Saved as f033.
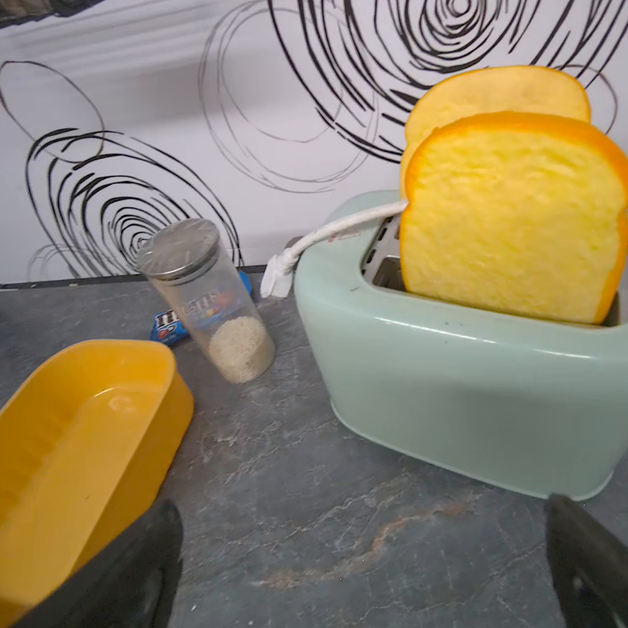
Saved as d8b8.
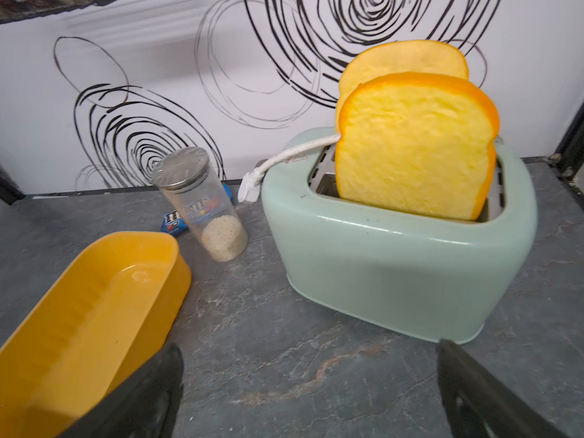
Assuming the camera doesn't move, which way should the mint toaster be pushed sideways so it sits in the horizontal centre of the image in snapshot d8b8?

Left.

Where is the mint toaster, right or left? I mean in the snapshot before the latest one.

Right.

